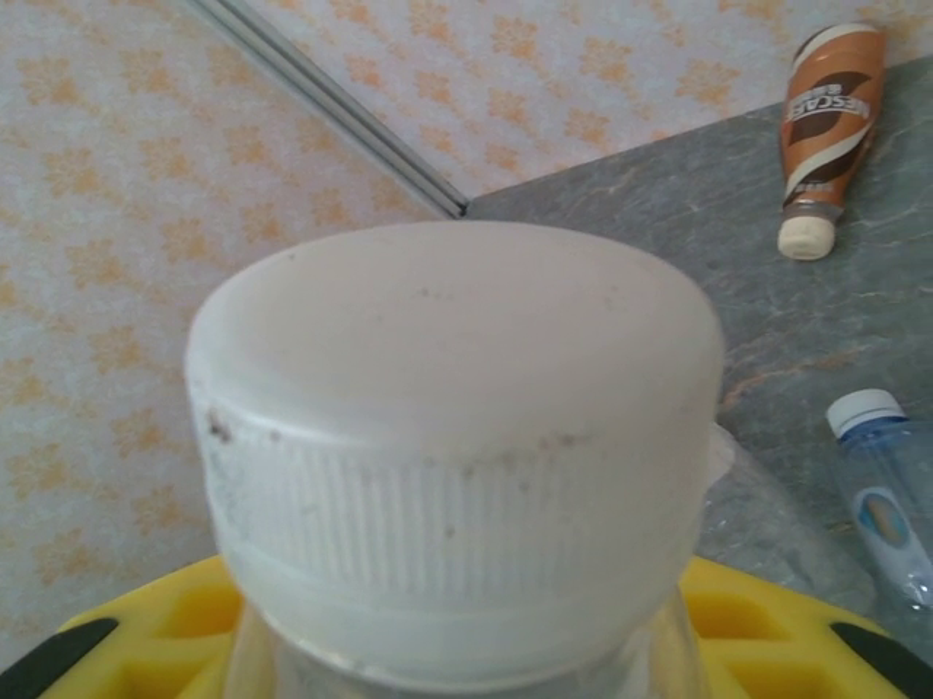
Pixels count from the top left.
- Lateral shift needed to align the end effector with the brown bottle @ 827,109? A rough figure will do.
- 24 centimeters to the right.
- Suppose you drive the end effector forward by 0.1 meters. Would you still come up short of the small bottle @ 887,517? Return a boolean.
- True
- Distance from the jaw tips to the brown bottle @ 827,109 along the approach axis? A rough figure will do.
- 34 centimeters.
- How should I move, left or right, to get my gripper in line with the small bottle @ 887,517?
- Right.
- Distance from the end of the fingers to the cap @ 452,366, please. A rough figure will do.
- 5 centimeters.
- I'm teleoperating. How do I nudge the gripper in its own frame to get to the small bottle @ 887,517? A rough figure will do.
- 21 centimeters to the right, 14 centimeters down, 15 centimeters forward.
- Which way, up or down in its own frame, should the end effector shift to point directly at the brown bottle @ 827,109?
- Up.
